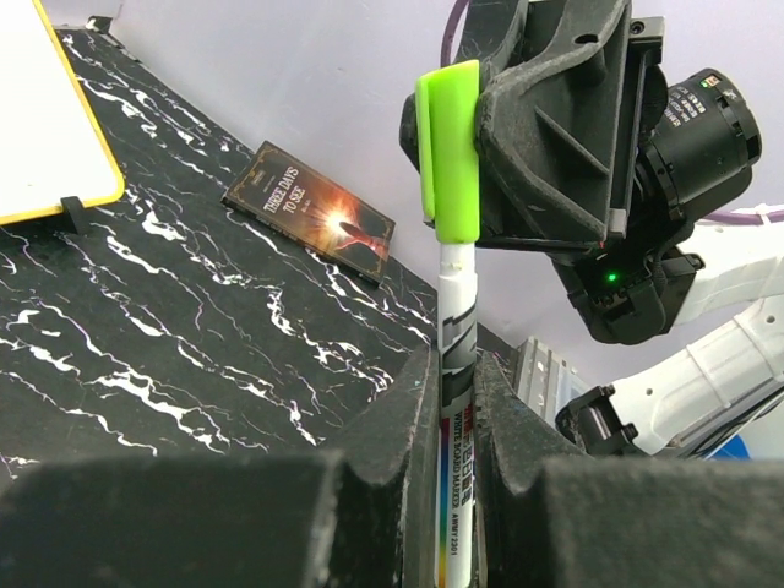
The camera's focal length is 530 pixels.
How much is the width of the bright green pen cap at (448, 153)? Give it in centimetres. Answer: 1.3 cm
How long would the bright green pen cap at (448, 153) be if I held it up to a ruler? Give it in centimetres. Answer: 4.1 cm
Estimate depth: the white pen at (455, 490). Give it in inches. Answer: 4.9 in
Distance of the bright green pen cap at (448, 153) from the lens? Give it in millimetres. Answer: 122 mm
